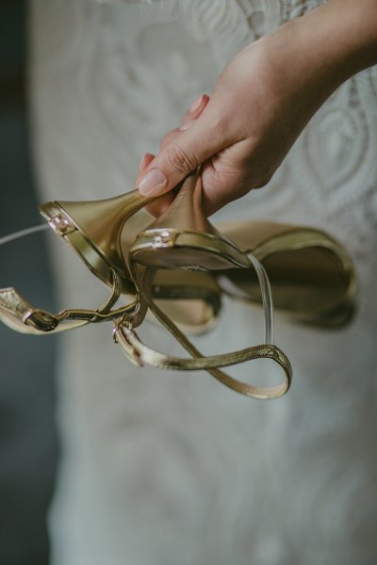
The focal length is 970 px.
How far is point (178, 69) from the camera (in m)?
0.686
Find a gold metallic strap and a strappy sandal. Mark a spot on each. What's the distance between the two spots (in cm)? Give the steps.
Gold metallic strap: at (203, 362), depth ≈ 51.2 cm
Strappy sandal: at (195, 254), depth ≈ 52.2 cm
Gap in the image plane ≈ 5.7 cm
Depth gap = 52.2 - 51.2 = 1.0 cm
Distance = sqrt(gap in the image plane^2 + depth gap^2) = sqrt(5.7^2 + 1.0^2) = 5.8 cm
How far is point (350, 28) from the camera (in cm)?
55.2
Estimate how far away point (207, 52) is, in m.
0.668
